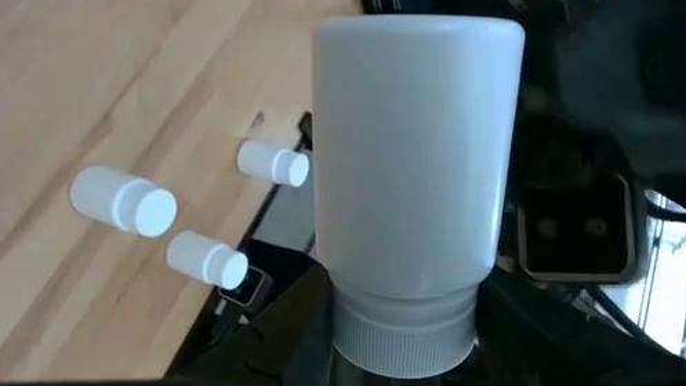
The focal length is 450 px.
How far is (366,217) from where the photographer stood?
84 mm

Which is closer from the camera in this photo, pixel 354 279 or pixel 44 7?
pixel 354 279

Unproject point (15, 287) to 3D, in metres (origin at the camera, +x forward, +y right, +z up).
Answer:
(0.311, -0.225, -0.065)

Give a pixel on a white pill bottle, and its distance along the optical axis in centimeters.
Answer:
[412, 182], 8.0 centimeters

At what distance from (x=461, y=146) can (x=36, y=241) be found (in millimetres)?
337

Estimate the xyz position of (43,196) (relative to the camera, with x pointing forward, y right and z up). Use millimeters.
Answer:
(313, -206, -2)

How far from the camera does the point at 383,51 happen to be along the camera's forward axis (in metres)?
0.07

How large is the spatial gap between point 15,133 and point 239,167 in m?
0.22

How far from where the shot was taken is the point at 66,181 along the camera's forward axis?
32.5 cm

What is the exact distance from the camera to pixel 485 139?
0.08 m

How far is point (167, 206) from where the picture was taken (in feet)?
1.05

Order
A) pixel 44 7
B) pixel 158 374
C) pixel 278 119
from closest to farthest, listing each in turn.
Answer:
pixel 44 7 < pixel 158 374 < pixel 278 119

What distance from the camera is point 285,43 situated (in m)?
0.50

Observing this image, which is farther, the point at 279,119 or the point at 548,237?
the point at 279,119

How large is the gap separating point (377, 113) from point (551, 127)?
0.12 metres

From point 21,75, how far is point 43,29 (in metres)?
0.03

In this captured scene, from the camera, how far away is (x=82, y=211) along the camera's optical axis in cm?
33.1

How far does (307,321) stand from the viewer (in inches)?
2.98
